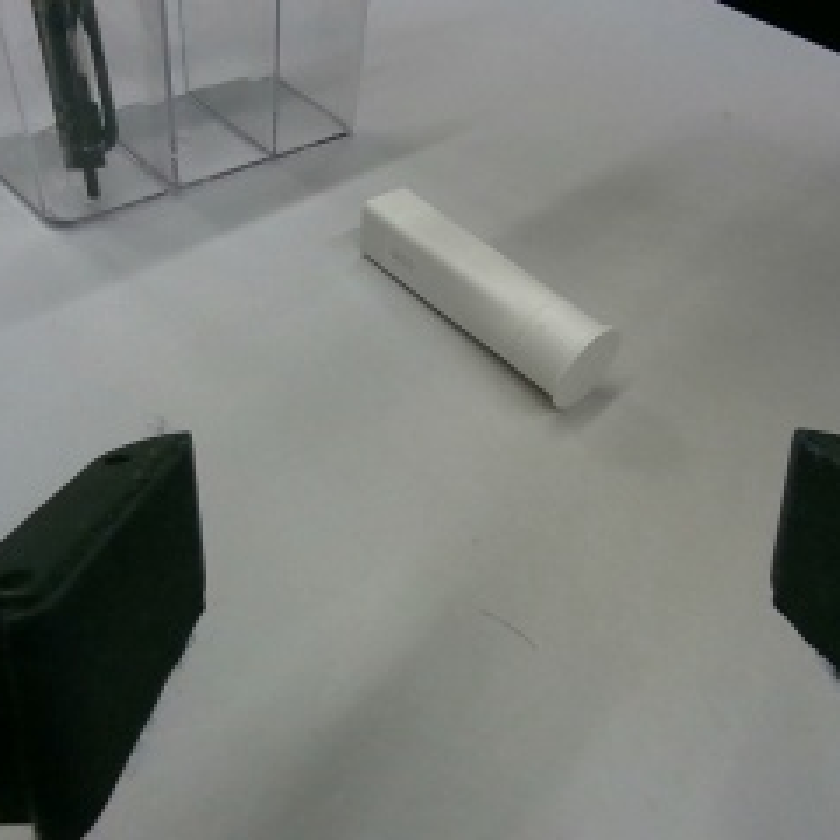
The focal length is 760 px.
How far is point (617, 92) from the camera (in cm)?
37.7
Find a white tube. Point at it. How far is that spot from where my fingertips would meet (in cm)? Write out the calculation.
Where the fingertips would meet: pixel (495, 471), depth ≈ 11.4 cm
White tube: pixel (558, 344), depth ≈ 20.5 cm
Forward = object depth - fingertip depth = 20.5 - 11.4 = 9.1 cm
Right of the fingertips ≈ 2.5 cm
Down from the fingertips ≈ -2.8 cm
Total distance = √(forward² + right² + down²) = √(9.1² + 2.5² + (-2.8)²) = 9.8 cm
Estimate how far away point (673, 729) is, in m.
0.160
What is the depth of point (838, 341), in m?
0.265
